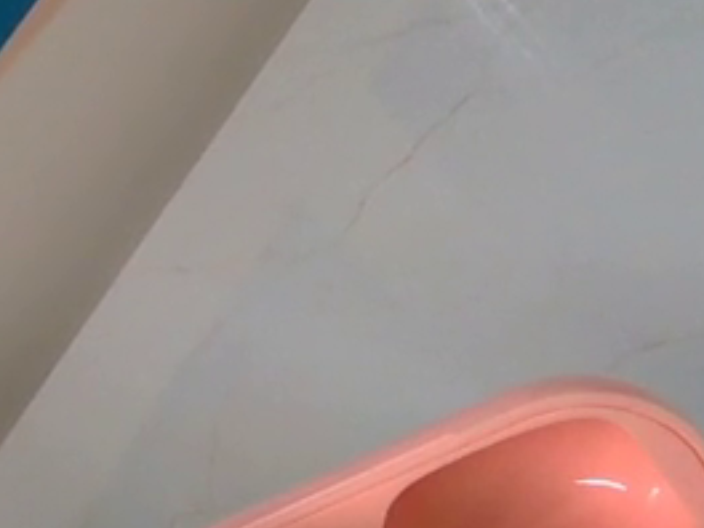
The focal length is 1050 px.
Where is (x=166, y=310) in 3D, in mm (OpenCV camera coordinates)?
(-105, 26, 586)

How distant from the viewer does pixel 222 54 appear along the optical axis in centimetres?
75.7

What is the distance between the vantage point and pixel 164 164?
0.74m

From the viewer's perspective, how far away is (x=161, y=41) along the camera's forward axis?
724 mm

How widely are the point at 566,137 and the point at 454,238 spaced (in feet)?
0.20

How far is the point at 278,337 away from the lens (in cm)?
50.3

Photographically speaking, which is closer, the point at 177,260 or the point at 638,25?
the point at 638,25

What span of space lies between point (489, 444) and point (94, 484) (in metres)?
0.47

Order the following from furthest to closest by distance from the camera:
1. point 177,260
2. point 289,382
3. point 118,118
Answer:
point 118,118
point 177,260
point 289,382

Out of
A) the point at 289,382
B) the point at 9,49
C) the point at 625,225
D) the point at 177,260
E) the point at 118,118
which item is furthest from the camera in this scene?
the point at 118,118

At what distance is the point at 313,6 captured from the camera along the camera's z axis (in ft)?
2.29

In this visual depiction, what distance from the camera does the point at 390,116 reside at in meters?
0.56

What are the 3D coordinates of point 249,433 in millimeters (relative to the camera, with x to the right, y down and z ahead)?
(-47, 77, 474)

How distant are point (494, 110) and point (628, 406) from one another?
425 mm

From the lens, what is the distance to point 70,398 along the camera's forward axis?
0.59 meters

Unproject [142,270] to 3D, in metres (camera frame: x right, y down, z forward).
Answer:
(-0.128, 0.004, 0.629)

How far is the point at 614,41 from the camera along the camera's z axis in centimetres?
48.2

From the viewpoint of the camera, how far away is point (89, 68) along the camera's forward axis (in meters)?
0.69

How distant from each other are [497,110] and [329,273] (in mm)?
108

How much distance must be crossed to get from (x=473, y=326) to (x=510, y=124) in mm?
111

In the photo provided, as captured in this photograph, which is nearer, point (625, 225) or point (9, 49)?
point (625, 225)

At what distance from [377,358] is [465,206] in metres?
0.08

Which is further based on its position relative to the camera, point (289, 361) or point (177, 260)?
point (177, 260)
